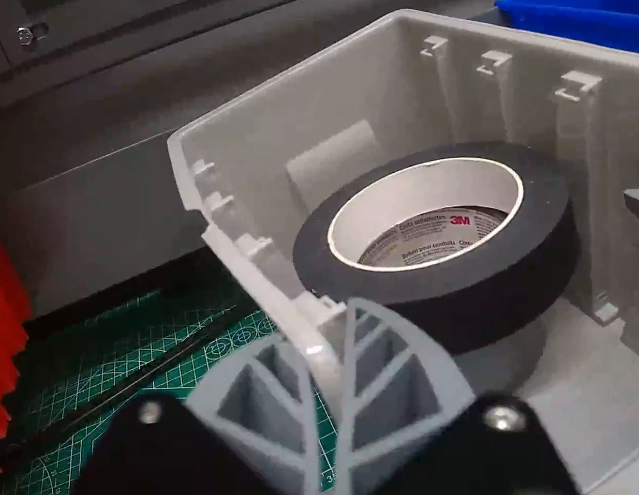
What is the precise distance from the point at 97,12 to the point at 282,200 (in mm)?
161

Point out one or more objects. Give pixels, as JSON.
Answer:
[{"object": "silver-grey roll", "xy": [506, 354]}]

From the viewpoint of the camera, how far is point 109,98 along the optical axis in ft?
1.01

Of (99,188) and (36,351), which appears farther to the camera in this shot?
(36,351)

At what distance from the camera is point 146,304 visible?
1.436 feet

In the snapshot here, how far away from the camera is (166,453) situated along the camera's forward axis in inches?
2.79

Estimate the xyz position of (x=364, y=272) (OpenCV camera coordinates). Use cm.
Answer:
(1.6, 0.9, 17.4)

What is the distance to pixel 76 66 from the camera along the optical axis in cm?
28.9

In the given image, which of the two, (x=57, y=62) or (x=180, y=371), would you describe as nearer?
(x=57, y=62)

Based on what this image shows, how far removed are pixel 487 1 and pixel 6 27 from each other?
33.6cm

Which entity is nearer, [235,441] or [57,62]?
[235,441]

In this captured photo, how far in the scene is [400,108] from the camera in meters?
0.27

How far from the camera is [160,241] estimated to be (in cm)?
32.3

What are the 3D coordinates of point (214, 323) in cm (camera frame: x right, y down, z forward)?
(-7.8, 5.8, 38.4)

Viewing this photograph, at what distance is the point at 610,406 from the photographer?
19.7cm

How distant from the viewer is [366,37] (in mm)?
251

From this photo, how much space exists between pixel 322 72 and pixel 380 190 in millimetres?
77

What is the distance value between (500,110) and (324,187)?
0.10 metres
